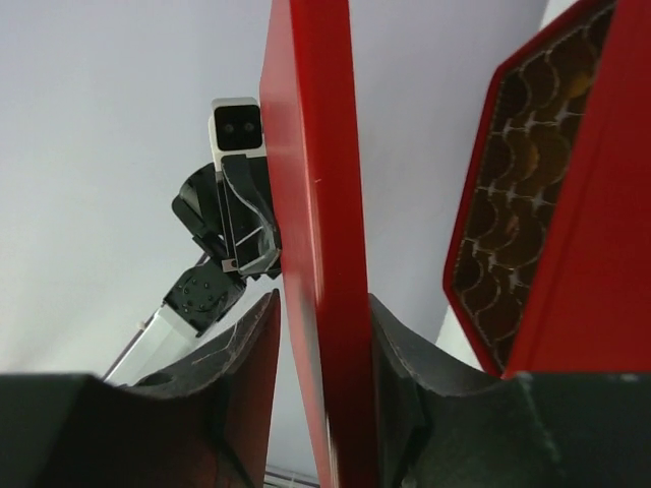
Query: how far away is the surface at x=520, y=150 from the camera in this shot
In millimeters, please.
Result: 262 millimetres
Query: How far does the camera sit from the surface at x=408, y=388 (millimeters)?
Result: 68 millimetres
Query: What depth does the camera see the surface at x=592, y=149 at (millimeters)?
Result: 152 millimetres
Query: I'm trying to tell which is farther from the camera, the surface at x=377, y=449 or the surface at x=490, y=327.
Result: The surface at x=490, y=327
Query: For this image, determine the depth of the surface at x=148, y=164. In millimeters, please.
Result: 613 millimetres
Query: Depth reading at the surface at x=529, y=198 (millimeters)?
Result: 234 millimetres
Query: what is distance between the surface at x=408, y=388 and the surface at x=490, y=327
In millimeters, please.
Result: 195 millimetres
